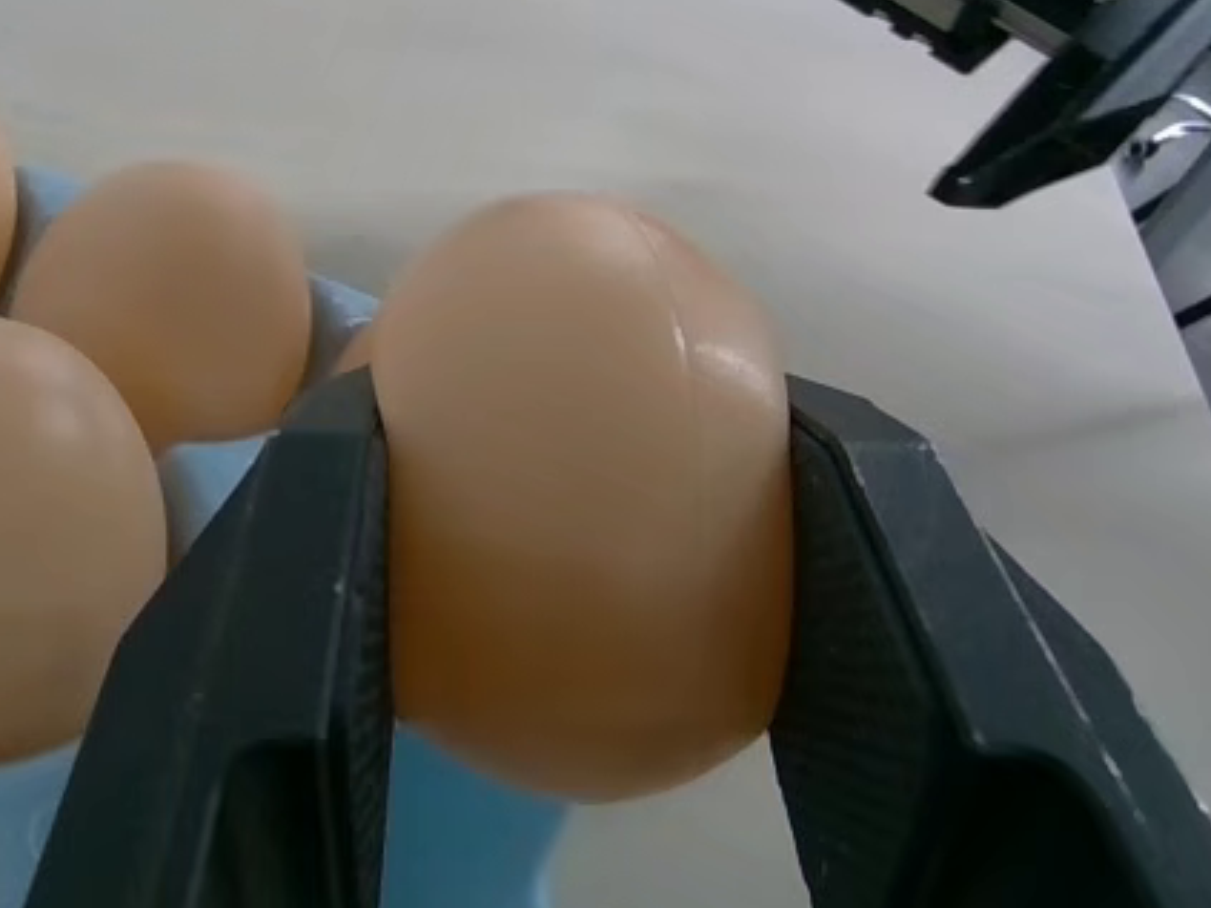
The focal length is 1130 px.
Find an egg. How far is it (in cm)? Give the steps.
Pixel: (579, 382)
Edges: (567, 196), (607, 799)
Span in pixels = √((607 - 567)² + (799 - 196)²) = 604 px
Physical span ≈ 4.6 cm
Depth = focal length × physical span / span in pixels = 1130 × 4.6 / 604 = 8.6 cm
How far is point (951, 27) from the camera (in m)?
0.241
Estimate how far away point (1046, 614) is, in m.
0.066
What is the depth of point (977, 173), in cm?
19.0
